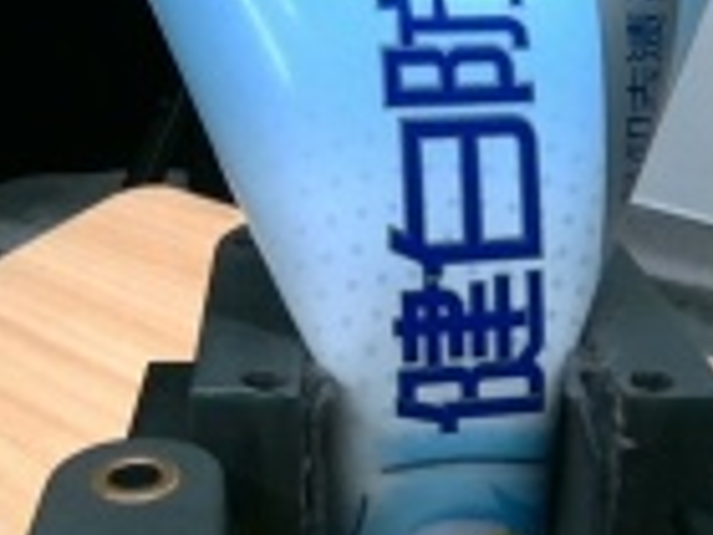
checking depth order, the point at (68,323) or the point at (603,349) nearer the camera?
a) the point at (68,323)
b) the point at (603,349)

b) the point at (603,349)

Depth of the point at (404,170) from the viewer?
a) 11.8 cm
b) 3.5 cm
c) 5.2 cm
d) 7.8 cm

d) 7.8 cm

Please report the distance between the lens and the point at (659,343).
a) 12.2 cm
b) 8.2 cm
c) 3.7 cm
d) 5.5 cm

b) 8.2 cm

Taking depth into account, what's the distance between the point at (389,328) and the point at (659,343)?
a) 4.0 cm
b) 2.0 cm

b) 2.0 cm

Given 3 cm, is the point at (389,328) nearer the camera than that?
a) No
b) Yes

a) No

